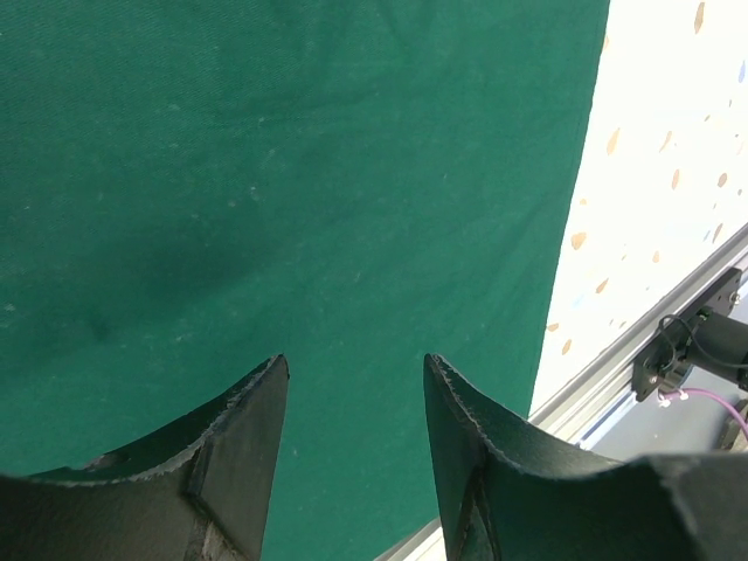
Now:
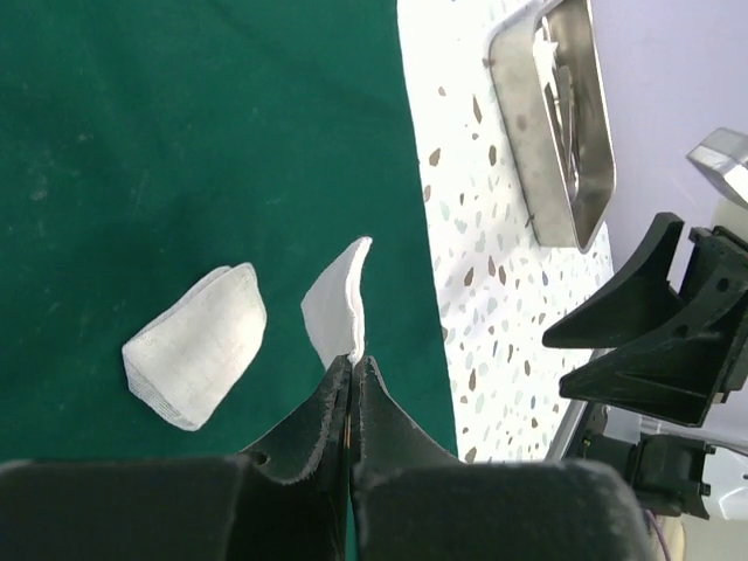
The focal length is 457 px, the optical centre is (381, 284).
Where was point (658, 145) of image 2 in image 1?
out of view
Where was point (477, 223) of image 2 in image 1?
out of view
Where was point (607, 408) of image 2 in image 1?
[737, 296]
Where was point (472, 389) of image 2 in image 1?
[608, 154]
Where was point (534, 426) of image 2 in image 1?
[654, 262]
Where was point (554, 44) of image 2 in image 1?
out of view
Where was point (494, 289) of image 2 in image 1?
[682, 31]
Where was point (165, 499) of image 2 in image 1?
on the gripper
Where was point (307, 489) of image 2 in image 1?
on the gripper
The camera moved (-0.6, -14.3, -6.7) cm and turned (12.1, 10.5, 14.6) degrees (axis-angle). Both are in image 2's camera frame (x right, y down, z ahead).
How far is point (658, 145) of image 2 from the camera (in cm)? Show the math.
Same point in image 1: out of view, so can't triangulate
Depth ≈ 61.1 cm
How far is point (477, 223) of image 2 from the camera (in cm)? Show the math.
Same point in image 1: out of view, so can't triangulate
Depth ≈ 40.2 cm
